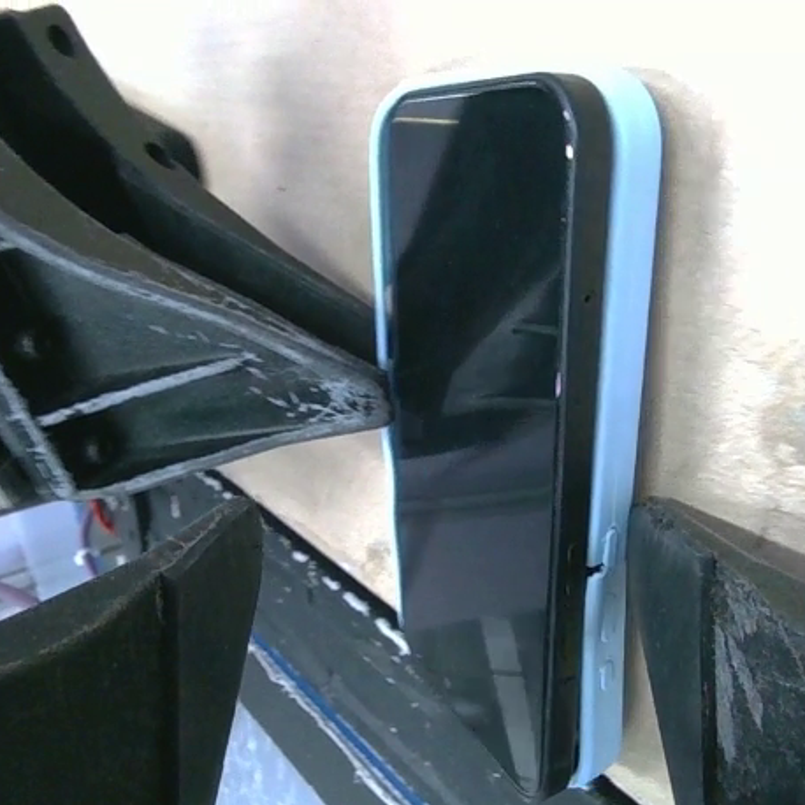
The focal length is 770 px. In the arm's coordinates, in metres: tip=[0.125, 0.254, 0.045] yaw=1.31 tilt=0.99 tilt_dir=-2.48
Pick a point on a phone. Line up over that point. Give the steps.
Phone: pixel (512, 153)
Going straight down, the gripper lands at: (479, 499)
Offset right in the picture ~ 0.008 m
Offset up in the picture ~ 0.065 m
Picture right, in the arm's axes = (cos(yaw), sin(yaw)) = (cos(1.31), sin(1.31)) = (0.258, 0.966)
Picture up, in the arm's axes = (-sin(yaw), cos(yaw)) = (-0.966, 0.258)
Move = offset right * picture right + offset up * picture up = 0.008 * (0.258, 0.966) + 0.065 * (-0.966, 0.258) = (-0.061, 0.024) m
Goal = tip + move = (0.125, 0.254) + (-0.061, 0.024) = (0.064, 0.278) m
Length of the move = sqrt((-0.061)**2 + 0.024**2) = 0.066 m
Lined up already (within 0.02 m)? 0.066 >= 0.02, so no
